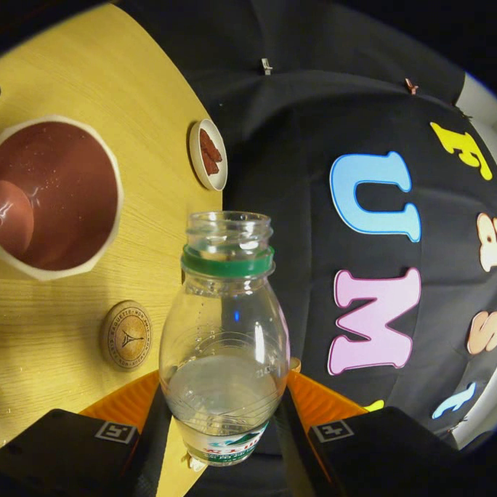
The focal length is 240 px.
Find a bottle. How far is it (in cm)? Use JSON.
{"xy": [223, 368], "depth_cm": 8.8}
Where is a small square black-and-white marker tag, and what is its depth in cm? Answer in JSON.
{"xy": [333, 431], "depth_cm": 6.3}
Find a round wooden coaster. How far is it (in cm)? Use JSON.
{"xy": [126, 324], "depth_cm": 25.6}
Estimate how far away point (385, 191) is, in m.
0.555
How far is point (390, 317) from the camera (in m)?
0.561
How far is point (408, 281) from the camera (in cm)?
54.7
